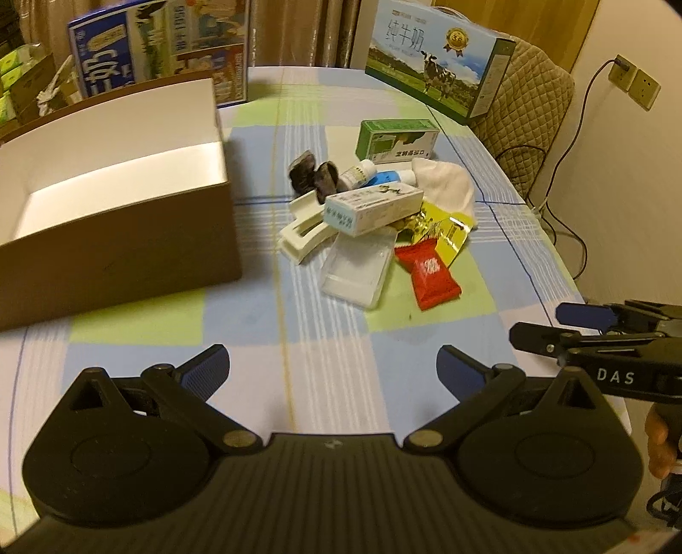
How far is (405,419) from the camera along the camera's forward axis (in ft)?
0.763

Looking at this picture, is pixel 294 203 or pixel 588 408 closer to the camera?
pixel 588 408

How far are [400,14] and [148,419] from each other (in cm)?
71.3

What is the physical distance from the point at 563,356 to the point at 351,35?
155.4 cm

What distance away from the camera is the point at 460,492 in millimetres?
43

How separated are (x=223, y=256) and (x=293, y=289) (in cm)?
7.3

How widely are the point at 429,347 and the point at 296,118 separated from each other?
403mm

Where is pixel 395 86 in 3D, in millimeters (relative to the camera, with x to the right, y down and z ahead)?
(136, -401, 603)

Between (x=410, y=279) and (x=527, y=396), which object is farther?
(x=410, y=279)

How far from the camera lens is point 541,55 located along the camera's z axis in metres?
0.560

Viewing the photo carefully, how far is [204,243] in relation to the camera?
0.235m

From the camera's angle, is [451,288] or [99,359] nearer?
[99,359]

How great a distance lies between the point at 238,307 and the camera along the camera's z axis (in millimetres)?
276

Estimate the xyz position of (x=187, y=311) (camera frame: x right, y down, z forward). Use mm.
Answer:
(-132, 37, 265)

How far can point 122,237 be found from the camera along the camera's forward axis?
19.5 cm

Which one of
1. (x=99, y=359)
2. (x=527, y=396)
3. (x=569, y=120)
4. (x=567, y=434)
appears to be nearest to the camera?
(x=567, y=434)

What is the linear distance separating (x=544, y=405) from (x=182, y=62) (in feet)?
1.793

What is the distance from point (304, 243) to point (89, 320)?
22.9 centimetres

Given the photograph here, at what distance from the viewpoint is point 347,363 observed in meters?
0.258

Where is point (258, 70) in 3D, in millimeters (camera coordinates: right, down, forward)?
(-165, -443, 589)

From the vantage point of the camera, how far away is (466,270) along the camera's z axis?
33.5cm

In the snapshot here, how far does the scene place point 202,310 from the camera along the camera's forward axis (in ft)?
0.880

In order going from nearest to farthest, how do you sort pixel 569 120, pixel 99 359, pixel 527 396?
pixel 527 396 < pixel 99 359 < pixel 569 120
